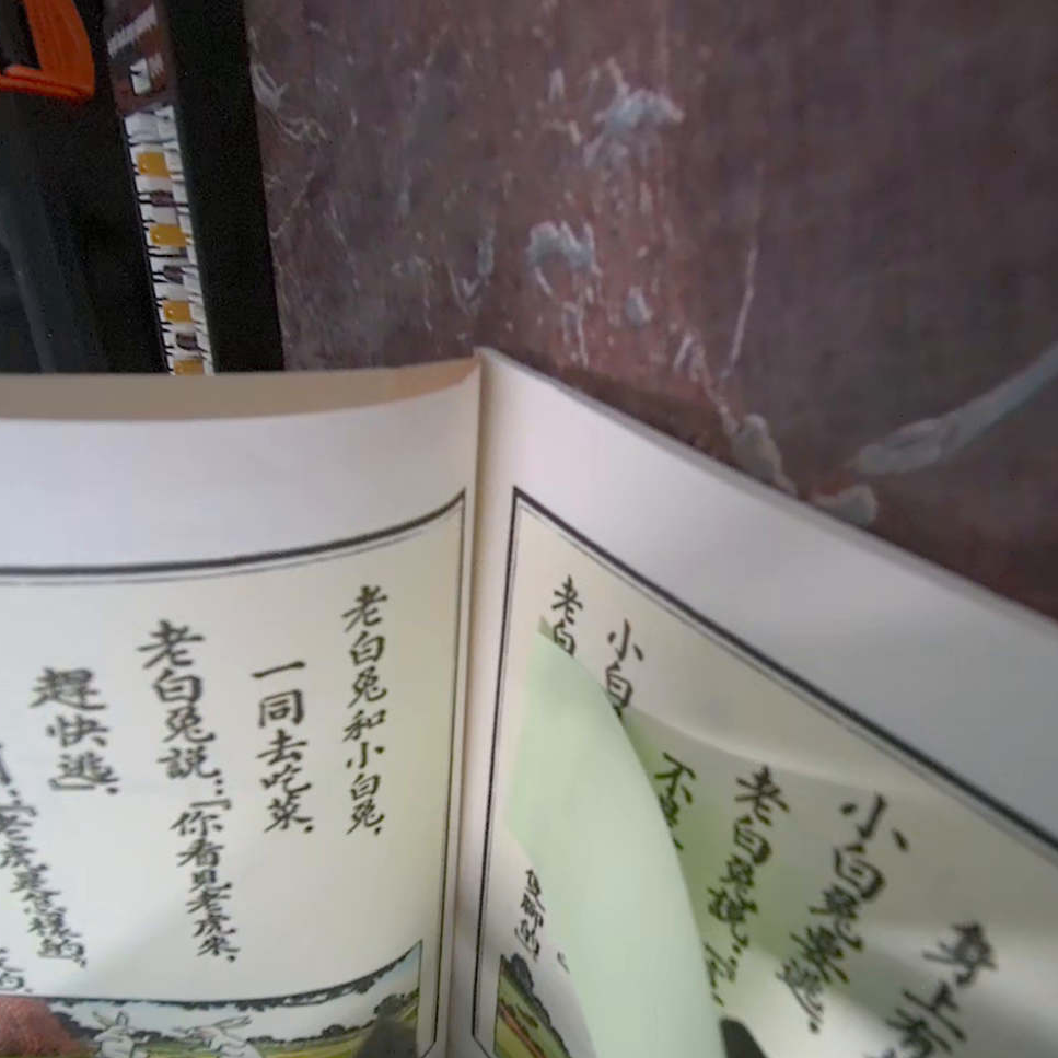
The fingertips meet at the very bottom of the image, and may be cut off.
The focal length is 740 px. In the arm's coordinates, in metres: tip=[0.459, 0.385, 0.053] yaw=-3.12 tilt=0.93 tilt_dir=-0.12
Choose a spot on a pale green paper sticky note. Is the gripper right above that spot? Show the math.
Pale green paper sticky note: at (588, 823)
Going straight down, the gripper lands at: (725, 941)
Offset right in the image: about -0.028 m
Offset up in the image: about 0.007 m
Image right, in the arm's axes = (cos(yaw), sin(yaw)) = (cos(-3.12), sin(-3.12)) = (-1.000, -0.022)
Image up, in the arm's axes = (-sin(yaw), cos(yaw)) = (0.022, -1.000)
Move = offset right * image right + offset up * image up = -0.028 * (-1.000, -0.022) + 0.007 * (0.022, -1.000) = (0.028, -0.006) m
Goal = tip + move = (0.459, 0.385) + (0.028, -0.006) = (0.487, 0.379) m
Length of the move = sqrt(0.028^2 + (-0.006)^2) = 0.029 m
Lined up (within 0.02 m)? 0.029 >= 0.02, so no
